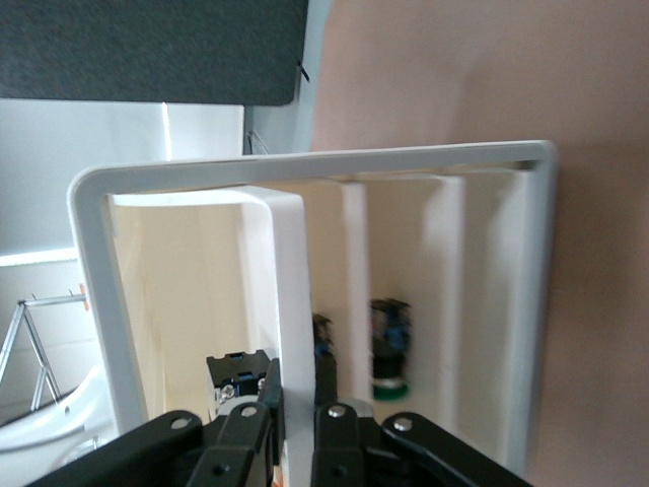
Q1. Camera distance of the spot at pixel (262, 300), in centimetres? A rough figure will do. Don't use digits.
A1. Twenty-eight centimetres.

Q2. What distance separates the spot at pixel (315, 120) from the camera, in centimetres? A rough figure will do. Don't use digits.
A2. Sixty-six centimetres.

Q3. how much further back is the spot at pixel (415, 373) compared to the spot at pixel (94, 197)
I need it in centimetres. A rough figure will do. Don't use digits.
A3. Fourteen centimetres.

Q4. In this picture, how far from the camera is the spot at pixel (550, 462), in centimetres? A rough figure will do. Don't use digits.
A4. Thirty-one centimetres.

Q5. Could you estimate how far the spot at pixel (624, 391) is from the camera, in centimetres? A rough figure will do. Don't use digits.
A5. Twenty-five centimetres.

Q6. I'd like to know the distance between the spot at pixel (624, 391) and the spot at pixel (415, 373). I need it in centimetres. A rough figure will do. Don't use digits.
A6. Fourteen centimetres.

